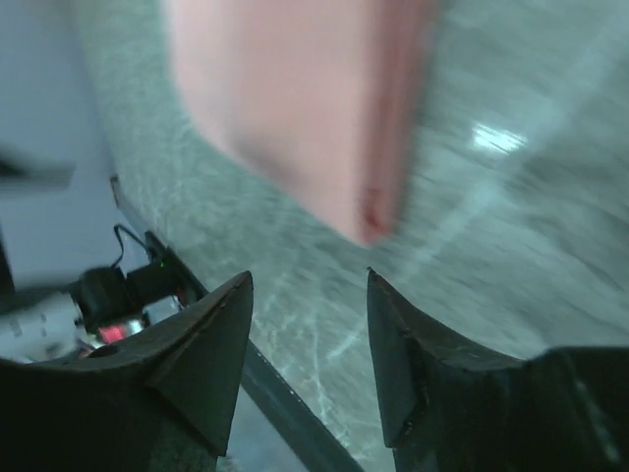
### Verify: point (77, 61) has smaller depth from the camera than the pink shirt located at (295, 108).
No.

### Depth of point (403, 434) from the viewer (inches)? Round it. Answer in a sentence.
From the lens, point (403, 434) is about 3 in away.

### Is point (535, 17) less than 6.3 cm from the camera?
No.

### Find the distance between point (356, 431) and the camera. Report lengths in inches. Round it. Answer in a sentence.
Looking through the camera, point (356, 431) is about 13 in away.

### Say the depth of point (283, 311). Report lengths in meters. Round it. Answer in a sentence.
The distance between the lens and point (283, 311) is 0.37 m.

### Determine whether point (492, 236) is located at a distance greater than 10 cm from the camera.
Yes.

